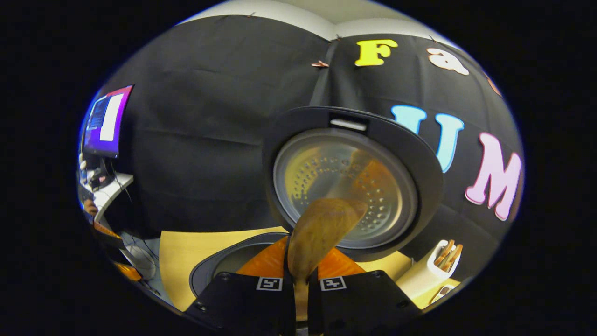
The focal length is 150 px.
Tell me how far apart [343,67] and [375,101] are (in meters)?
0.31

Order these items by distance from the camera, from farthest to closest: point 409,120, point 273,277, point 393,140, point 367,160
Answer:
point 409,120 → point 367,160 → point 393,140 → point 273,277

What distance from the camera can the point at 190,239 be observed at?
41.2 cm

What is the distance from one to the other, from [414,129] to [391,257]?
0.59 meters

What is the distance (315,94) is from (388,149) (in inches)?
29.88

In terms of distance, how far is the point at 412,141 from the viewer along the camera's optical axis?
90mm

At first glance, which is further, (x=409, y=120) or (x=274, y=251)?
(x=409, y=120)

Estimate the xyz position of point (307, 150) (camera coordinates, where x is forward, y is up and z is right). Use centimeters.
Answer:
(17.7, 2.8, 0.9)

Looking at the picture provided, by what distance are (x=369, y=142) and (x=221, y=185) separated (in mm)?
1026

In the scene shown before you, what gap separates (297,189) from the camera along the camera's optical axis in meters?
0.23

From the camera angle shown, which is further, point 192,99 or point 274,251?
point 192,99

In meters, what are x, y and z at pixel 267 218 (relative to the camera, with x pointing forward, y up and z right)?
(1.137, -0.423, -0.262)

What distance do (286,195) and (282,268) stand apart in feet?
0.56

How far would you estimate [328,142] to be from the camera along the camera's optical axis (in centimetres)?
15.0

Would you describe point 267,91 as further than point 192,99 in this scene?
Yes

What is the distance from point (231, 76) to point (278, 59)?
0.35m

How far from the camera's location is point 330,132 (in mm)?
138

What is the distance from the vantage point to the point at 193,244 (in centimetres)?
39.1

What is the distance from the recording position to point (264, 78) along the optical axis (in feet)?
2.59

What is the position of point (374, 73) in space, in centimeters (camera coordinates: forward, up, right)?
(51.3, 55.2, 37.2)

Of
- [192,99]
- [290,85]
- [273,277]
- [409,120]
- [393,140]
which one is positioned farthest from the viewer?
[290,85]

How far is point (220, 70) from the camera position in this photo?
605 millimetres

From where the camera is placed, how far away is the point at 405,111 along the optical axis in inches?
18.71
